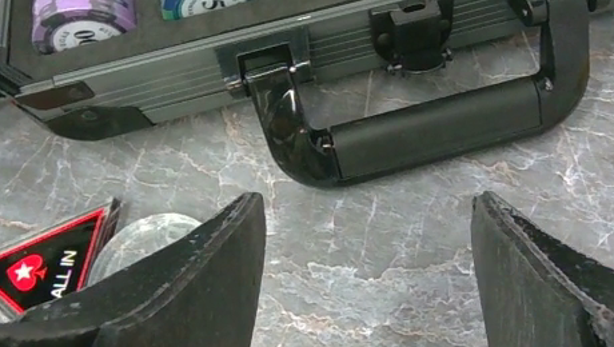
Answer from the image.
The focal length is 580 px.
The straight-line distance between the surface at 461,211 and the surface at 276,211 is 7.9 centimeters.
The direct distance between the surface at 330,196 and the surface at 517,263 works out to 15.6 centimeters.
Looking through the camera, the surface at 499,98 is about 23.0 centimeters away.
